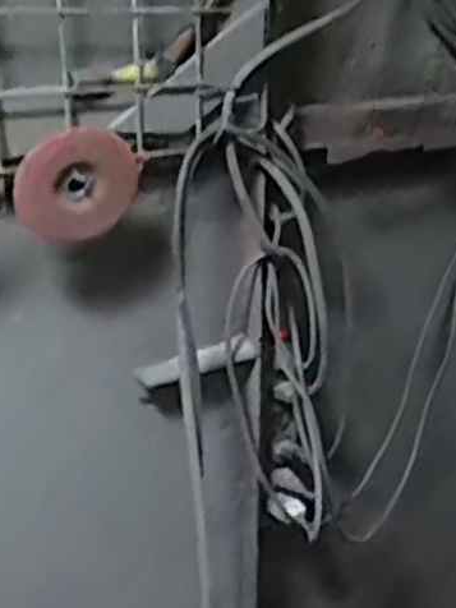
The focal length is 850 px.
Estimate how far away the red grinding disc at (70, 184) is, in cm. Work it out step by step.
Opposite edges: (13, 184), (138, 184)
True size ≈ 9.5 cm
Apparent size = 138 - 13 = 125 px
Depth = focal length * true size / apparent size = 850 * 9.5 / 125 = 64.6 cm
